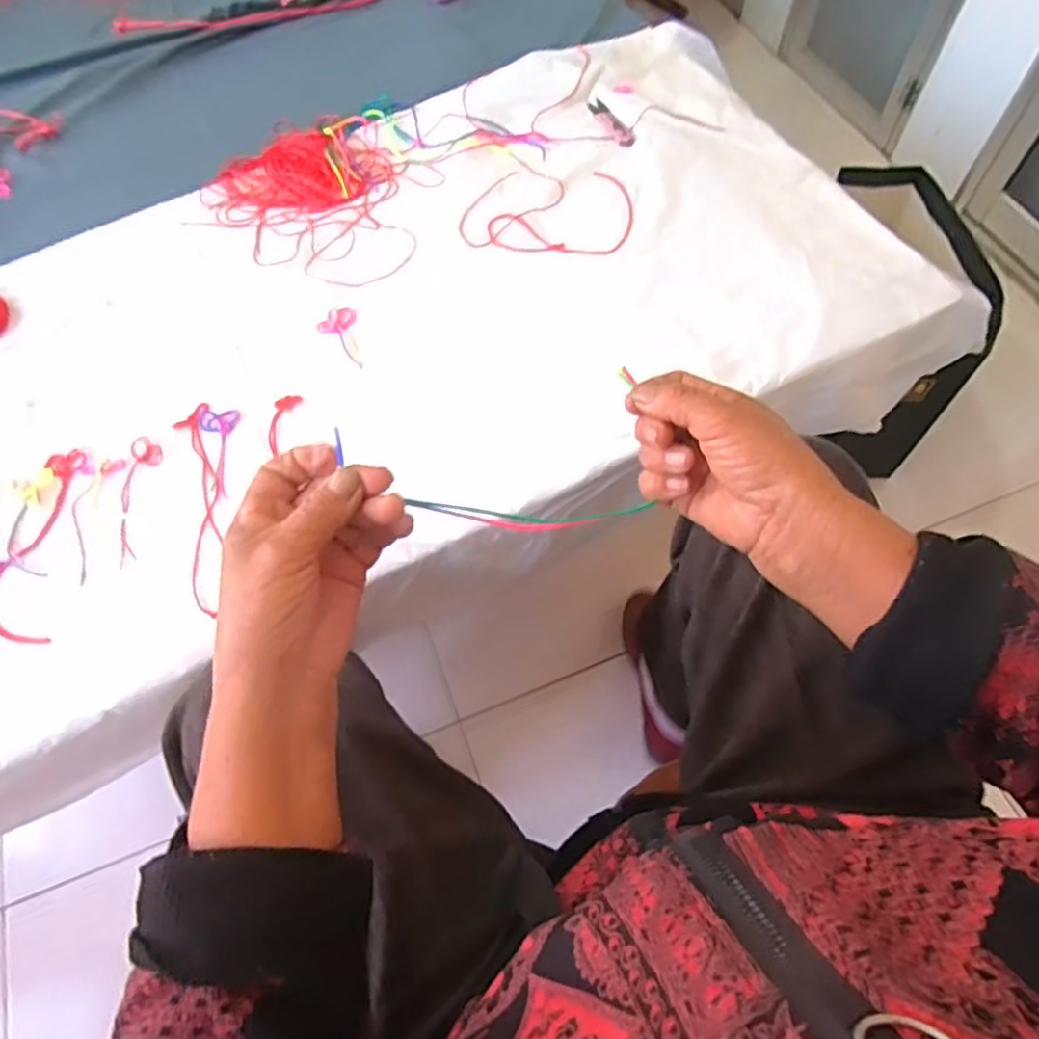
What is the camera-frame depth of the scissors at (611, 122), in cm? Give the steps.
Edge pixels: (589, 100), (633, 144)
Real size across the view ~ 7.5 cm
Apparent size = sqrt((633 - 589)**2 + (144 - 100)**2) = 62 px
Focal length ~ 660 px
Depth = focal length * real size / apparent size = 660 * 7.5 / 62 = 79.8 cm
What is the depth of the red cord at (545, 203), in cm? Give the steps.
Edge pixels: (476, 196), (632, 231)
Real size across the view ~ 17.8 cm
Apparent size = sqrt((632 - 476)**2 + (231 - 196)**2) = 160 px
Depth = focal length * real size / apparent size = 660 * 17.8 / 160 = 73.4 cm
